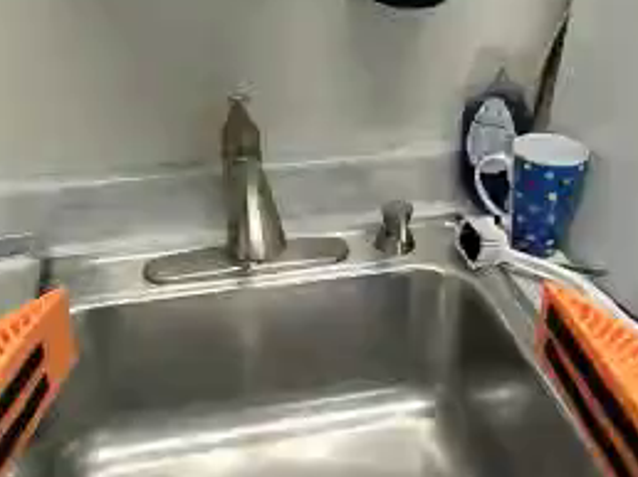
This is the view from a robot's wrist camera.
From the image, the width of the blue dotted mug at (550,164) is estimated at 12.9 cm.
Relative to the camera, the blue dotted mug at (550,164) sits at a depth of 68.6 cm.
